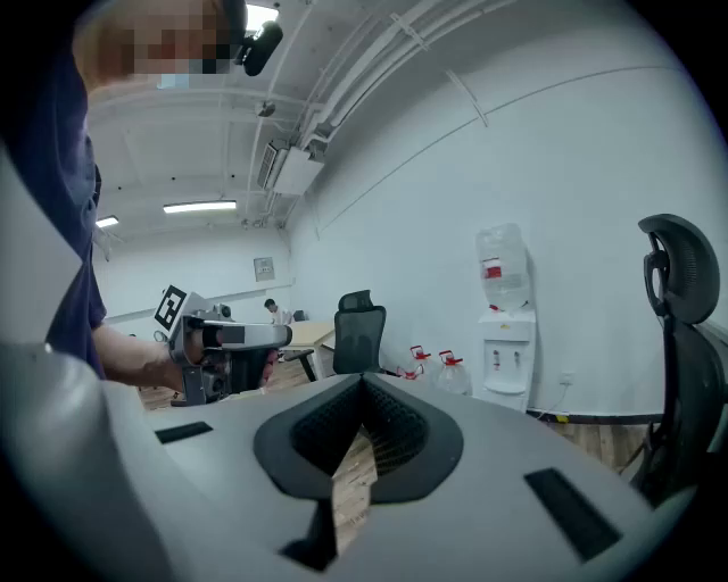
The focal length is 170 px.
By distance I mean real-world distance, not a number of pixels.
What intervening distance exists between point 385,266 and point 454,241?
744mm

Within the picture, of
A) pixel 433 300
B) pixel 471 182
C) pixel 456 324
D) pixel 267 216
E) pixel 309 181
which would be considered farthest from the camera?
pixel 267 216

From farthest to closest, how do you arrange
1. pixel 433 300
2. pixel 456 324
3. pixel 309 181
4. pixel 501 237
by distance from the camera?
pixel 309 181 → pixel 433 300 → pixel 456 324 → pixel 501 237

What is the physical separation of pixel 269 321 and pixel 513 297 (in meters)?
4.292

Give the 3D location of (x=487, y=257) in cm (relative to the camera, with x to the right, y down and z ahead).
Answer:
(67.1, -17.4, 80.6)

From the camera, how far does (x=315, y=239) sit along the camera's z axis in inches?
112.29

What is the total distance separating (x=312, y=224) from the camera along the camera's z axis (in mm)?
2880

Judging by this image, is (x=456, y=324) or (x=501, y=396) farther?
(x=456, y=324)

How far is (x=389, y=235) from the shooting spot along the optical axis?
1.627m

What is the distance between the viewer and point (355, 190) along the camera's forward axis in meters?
1.897

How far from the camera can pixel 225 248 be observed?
10.399ft

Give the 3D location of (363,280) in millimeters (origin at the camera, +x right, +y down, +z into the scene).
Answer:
(-4, -111, 2035)

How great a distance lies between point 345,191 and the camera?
2046 mm

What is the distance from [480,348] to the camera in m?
0.835

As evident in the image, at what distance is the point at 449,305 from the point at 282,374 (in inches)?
103.26

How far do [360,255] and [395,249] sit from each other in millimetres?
543

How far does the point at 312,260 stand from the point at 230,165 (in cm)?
212.9

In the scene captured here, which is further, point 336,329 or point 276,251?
point 276,251

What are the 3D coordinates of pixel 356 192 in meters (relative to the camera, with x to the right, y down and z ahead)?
(-0.086, -1.157, 1.886)

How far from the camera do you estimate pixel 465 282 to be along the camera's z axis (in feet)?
3.746

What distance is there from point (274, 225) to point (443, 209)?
407.2 centimetres

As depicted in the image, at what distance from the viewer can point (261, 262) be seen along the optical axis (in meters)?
3.677

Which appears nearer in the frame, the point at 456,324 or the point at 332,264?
the point at 456,324
